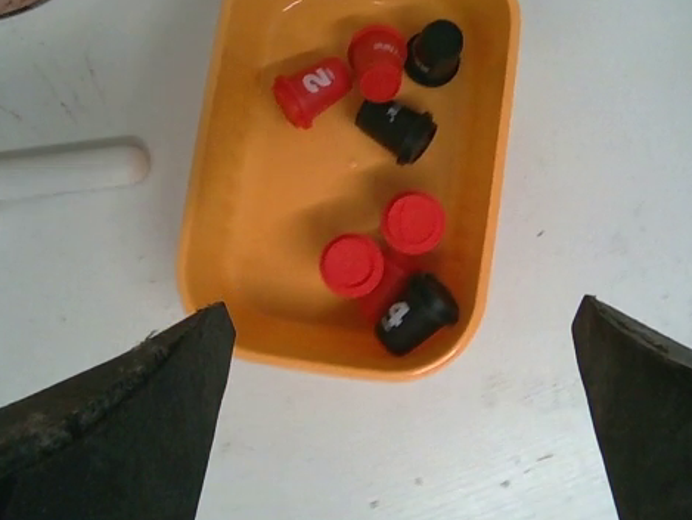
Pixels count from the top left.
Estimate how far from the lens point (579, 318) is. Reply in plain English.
The range from the camera to point (579, 318) is 5.4 in.
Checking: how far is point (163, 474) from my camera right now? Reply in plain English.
The camera is separated from point (163, 474) by 4.3 in.
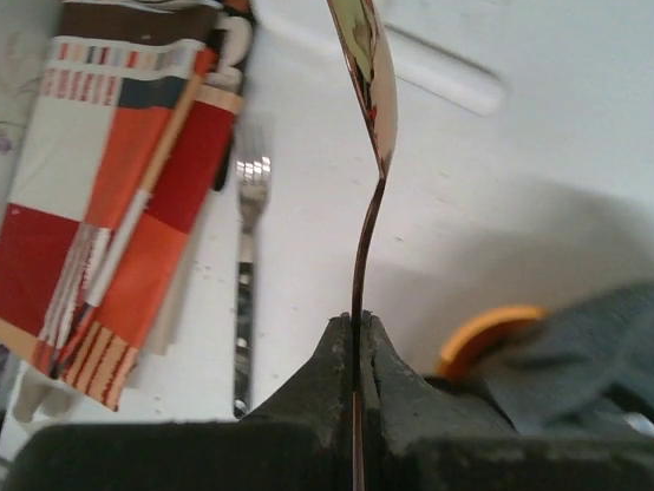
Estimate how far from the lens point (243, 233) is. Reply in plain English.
The range from the camera to point (243, 233) is 13.5 in.
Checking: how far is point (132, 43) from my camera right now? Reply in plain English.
The camera is separated from point (132, 43) by 13.8 in.
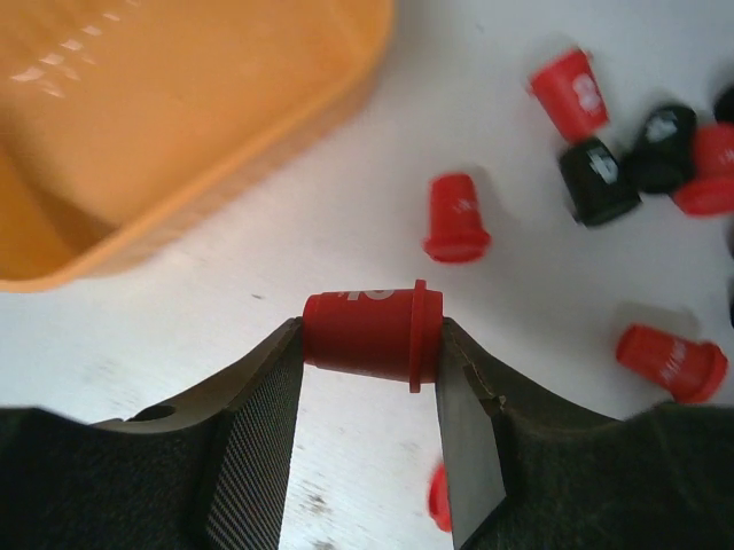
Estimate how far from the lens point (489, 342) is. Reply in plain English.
The range from the camera to point (489, 342) is 10.1 in.
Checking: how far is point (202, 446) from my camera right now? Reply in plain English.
The camera is separated from point (202, 446) by 2.4 in.
